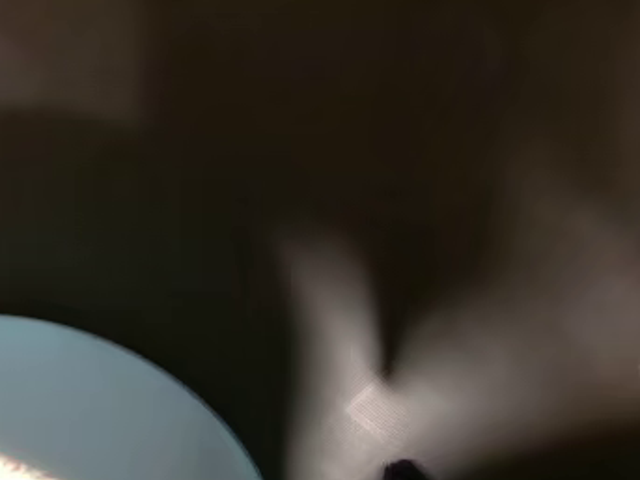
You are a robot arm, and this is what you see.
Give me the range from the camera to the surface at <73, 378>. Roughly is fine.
Approximately 0.09m
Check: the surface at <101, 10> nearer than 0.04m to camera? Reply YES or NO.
NO
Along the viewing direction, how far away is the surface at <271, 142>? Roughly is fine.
Approximately 0.09m
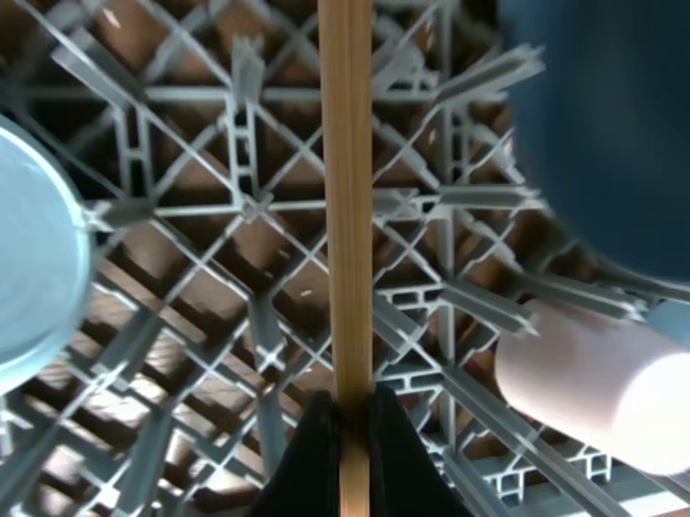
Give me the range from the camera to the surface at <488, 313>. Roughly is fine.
Approximately 0.21m
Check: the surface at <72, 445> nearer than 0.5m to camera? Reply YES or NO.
YES
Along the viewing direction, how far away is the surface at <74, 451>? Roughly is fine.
Approximately 0.23m
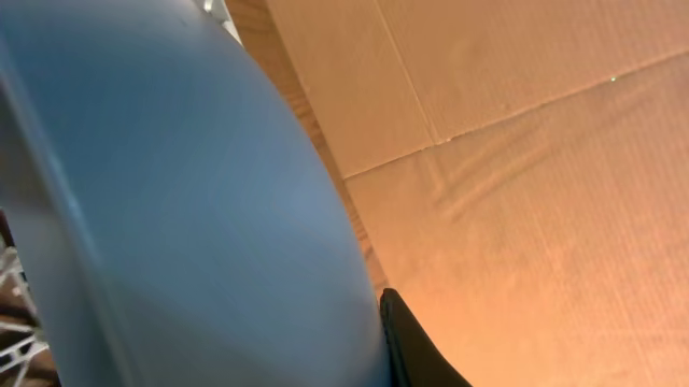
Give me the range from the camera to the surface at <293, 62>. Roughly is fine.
Approximately 0.54m
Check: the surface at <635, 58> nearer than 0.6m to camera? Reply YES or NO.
YES
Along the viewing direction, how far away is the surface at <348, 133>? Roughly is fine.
Approximately 0.52m
